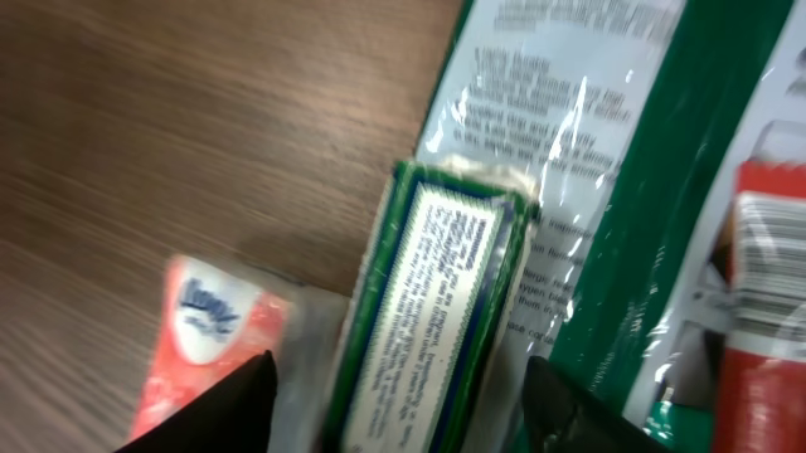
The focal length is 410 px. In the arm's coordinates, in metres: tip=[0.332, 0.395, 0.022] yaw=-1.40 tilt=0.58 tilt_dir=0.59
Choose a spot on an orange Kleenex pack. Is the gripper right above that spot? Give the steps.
Orange Kleenex pack: pixel (195, 332)
Where the gripper would land: (398, 375)
Offset right in the picture ≈ -0.059 m
Offset up in the picture ≈ 0.006 m
Picture right, in the arm's axes = (cos(yaw), sin(yaw)) = (cos(-1.40), sin(-1.40)) = (0.170, -0.985)
Picture up, in the arm's axes = (-sin(yaw), cos(yaw)) = (0.985, 0.170)
Move = offset right * picture right + offset up * picture up = -0.059 * (0.170, -0.985) + 0.006 * (0.985, 0.170) = (-0.004, 0.059) m
New position = tip + move = (0.332, 0.395) + (-0.004, 0.059) = (0.328, 0.454) m
Length of the move = sqrt((-0.004)^2 + 0.059^2) = 0.059 m
Lined up (within 0.02 m)? 0.059 >= 0.02, so no
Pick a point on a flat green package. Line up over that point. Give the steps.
Flat green package: pixel (630, 189)
Where the gripper would land: (398, 375)
Offset right in the picture ≈ 0.054 m
Offset up in the picture ≈ 0.044 m
Picture right, in the arm's axes = (cos(yaw), sin(yaw)) = (cos(-1.40), sin(-1.40)) = (0.170, -0.985)
Picture up, in the arm's axes = (-sin(yaw), cos(yaw)) = (0.985, 0.170)
Move = offset right * picture right + offset up * picture up = 0.054 * (0.170, -0.985) + 0.044 * (0.985, 0.170) = (0.053, -0.046) m
New position = tip + move = (0.332, 0.395) + (0.053, -0.046) = (0.385, 0.349) m
Length of the move = sqrt(0.053^2 + (-0.046)^2) = 0.070 m
Lined up before moving (within 0.02 m)? 0.070 >= 0.02, so no
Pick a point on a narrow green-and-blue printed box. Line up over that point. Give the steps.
Narrow green-and-blue printed box: pixel (428, 302)
Where the gripper would land: (398, 375)
Offset right in the picture ≈ 0.009 m
Offset up in the picture ≈ 0.018 m
Picture right, in the arm's axes = (cos(yaw), sin(yaw)) = (cos(-1.40), sin(-1.40)) = (0.170, -0.985)
Picture up, in the arm's axes = (-sin(yaw), cos(yaw)) = (0.985, 0.170)
Move = offset right * picture right + offset up * picture up = 0.009 * (0.170, -0.985) + 0.018 * (0.985, 0.170) = (0.019, -0.006) m
New position = tip + move = (0.332, 0.395) + (0.019, -0.006) = (0.351, 0.389) m
Length of the move = sqrt(0.019^2 + (-0.006)^2) = 0.01992 m
Lined up before moving (within 0.02 m)? 0.01992 < 0.02, so yes
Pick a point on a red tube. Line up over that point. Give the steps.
Red tube: pixel (762, 316)
Where the gripper would land: (398, 375)
Offset right in the picture ≈ 0.075 m
Offset up in the picture ≈ 0.016 m
Picture right, in the arm's axes = (cos(yaw), sin(yaw)) = (cos(-1.40), sin(-1.40)) = (0.170, -0.985)
Picture up, in the arm's axes = (-sin(yaw), cos(yaw)) = (0.985, 0.170)
Move = offset right * picture right + offset up * picture up = 0.075 * (0.170, -0.985) + 0.016 * (0.985, 0.170) = (0.029, -0.071) m
New position = tip + move = (0.332, 0.395) + (0.029, -0.071) = (0.361, 0.324) m
Length of the move = sqrt(0.029^2 + (-0.071)^2) = 0.077 m
Lined up before moving (within 0.02 m)? 0.077 >= 0.02, so no
